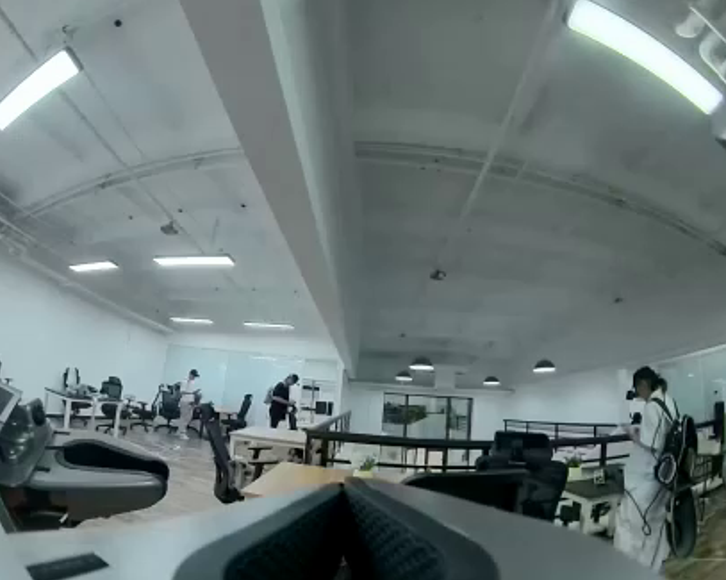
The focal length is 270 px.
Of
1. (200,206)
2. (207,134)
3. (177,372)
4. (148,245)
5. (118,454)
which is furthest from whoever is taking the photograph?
(177,372)

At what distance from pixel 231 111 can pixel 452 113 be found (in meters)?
1.759

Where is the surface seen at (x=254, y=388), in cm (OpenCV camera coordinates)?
(-246.6, 216.0, 548.5)

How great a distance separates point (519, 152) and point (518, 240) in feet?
5.051

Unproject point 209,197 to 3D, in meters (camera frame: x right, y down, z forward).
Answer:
(-1.903, -1.232, 3.112)

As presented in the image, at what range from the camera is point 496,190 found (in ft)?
8.797

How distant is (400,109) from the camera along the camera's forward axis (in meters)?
1.948

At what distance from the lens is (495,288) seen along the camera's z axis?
464.7cm

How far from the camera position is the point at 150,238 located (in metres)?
3.860

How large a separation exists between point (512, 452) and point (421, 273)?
11.492 feet

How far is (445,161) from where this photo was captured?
7.557 ft

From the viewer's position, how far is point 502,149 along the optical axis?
6.929ft

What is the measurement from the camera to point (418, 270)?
4.348 meters

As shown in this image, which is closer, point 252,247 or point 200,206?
point 200,206

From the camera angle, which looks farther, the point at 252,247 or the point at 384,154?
the point at 252,247

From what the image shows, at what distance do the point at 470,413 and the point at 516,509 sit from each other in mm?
6096

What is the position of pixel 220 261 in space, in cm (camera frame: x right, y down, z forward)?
(-172.6, -39.2, 306.9)

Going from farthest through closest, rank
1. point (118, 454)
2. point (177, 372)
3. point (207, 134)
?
1. point (177, 372)
2. point (207, 134)
3. point (118, 454)

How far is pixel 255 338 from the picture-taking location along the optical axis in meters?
5.951

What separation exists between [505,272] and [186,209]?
4.845 m

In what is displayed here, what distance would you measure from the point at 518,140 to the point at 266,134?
6.876 ft

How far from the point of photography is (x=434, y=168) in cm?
236.1

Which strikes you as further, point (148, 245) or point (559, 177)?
point (148, 245)
